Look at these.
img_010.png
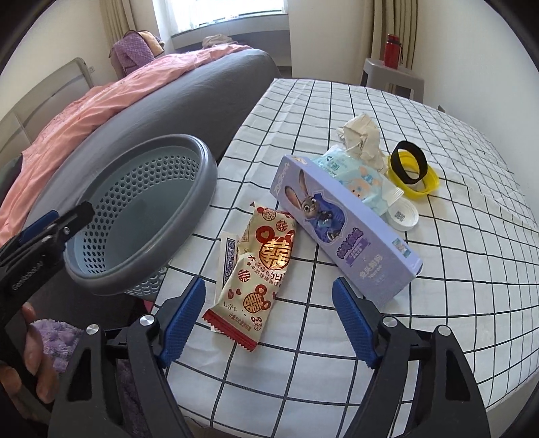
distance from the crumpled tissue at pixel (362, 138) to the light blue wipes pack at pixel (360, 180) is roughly 4.3 cm
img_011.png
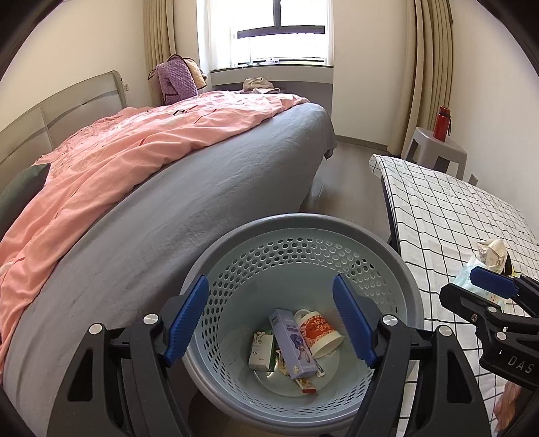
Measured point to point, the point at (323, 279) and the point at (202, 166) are 30.1 cm apart.
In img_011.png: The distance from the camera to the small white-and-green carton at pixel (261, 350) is 35.6 cm.
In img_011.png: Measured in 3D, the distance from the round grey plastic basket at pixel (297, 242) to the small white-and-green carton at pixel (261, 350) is 23.0 cm.
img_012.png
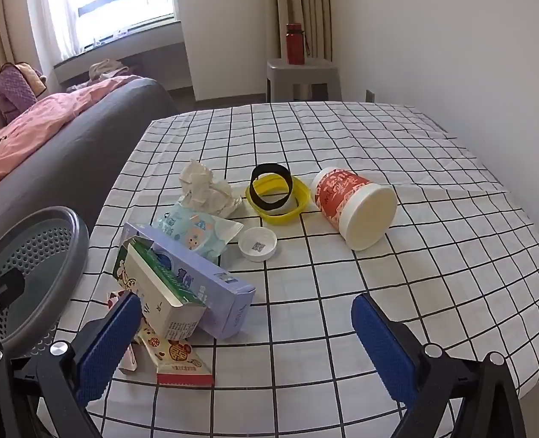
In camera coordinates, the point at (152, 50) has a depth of 183.7 cm.
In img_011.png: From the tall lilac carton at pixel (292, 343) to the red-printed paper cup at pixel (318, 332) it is 5.1 cm.
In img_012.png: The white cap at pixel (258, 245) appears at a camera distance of 27.9 cm.
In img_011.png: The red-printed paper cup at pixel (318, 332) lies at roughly 34.4 cm from the camera.
